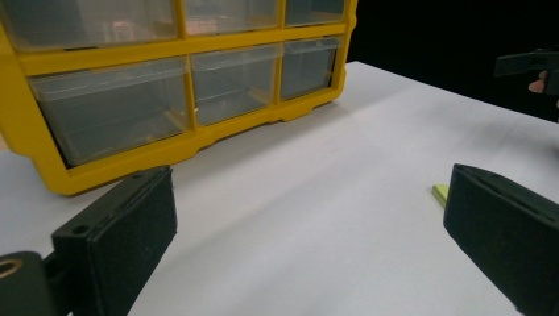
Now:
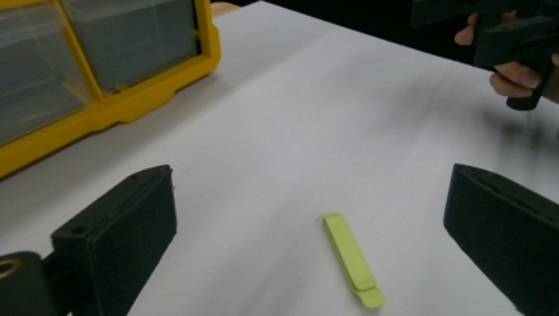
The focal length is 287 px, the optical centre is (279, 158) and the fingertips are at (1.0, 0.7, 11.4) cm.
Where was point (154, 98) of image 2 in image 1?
[302, 109]
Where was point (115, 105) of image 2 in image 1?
[284, 108]
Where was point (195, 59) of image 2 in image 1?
[326, 89]
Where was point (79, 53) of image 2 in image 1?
[279, 71]
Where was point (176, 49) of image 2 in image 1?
[312, 82]
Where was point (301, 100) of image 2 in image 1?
[401, 124]
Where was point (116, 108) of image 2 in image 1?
[284, 110]
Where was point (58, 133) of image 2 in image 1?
[253, 118]
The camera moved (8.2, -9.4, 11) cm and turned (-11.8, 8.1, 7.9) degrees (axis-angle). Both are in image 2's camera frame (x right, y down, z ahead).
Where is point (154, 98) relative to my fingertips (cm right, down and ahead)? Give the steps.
Match in image 1: (302, 109)
Lens distortion: small
Corrected for the turn = (302, 109) rotated by (11.8, -8.1, -7.9) degrees = (250, 45)
Disparity in x = 250 − 154 = 96 px
Pixels from centre = 250 − 279 = -29 px
Depth = (focal length × move right − pixels from centre × move ahead) ÷ disparity = (287 × 8.2 − (-29) × 11) ÷ 96 = (2353.4 − (-319)) ÷ 96 = 2672.4 ÷ 96 = 27.8 cm
Right of the camera = (x − centre x) × depth ÷ focal length = (154 − 279) × 27.8 ÷ 287 = -12.1 cm
Down from the camera = (y − centre y) × depth ÷ focal length = (98 − 158) × 27.8 ÷ 287 = -5.8 cm
From the fingertips = (right, down, depth) − fingertips = (-12.1, -5.8, 27.8) − (1.0, 0.7, 11.4) = (-13.1, -6.5, 16.4) cm
If I closed now, would that point be between the fingertips? no
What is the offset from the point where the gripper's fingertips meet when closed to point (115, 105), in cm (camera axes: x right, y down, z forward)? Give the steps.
Match in image 1: (284, 108)
Lens distortion: small
Corrected for the turn = (284, 108) rotated by (11.8, -8.1, -7.9) degrees = (231, 46)
Disparity in x = 231 − 115 = 116 px
Pixels from centre = 231 − 279 = -48 px
Depth = (focal length × move right − pixels from centre × move ahead) ÷ disparity = (287 × 8.2 − (-48) × 11) ÷ 116 = (2353.4 − (-528)) ÷ 116 = 2881.4 ÷ 116 = 24.8 cm
Right of the camera = (x − centre x) × depth ÷ focal length = (115 − 279) × 24.8 ÷ 287 = -14.2 cm
Down from the camera = (y − centre y) × depth ÷ focal length = (105 − 158) × 24.8 ÷ 287 = -4.6 cm
From the fingertips = (right, down, depth) − fingertips = (-14.2, -4.6, 24.8) − (1.0, 0.7, 11.4) = (-15.2, -5.3, 13.4) cm
If I closed now, would that point be between the fingertips? no
